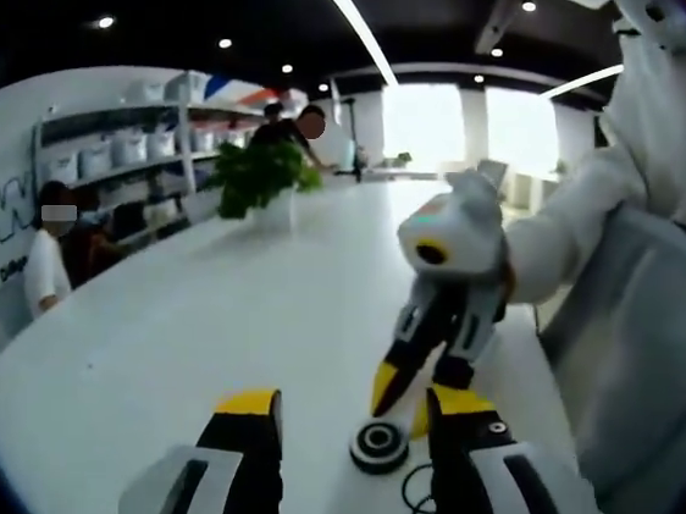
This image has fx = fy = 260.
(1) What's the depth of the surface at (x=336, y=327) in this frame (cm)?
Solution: The surface at (x=336, y=327) sits about 30.9 cm away.
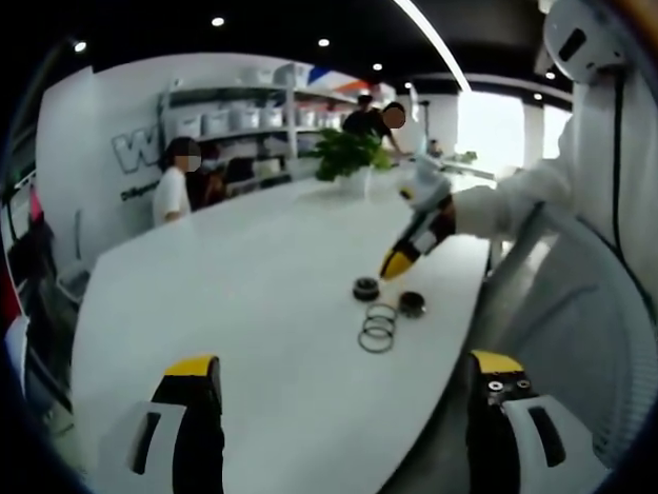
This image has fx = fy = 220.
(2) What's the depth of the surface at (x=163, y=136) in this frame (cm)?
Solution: The surface at (x=163, y=136) sits about 169.1 cm away.
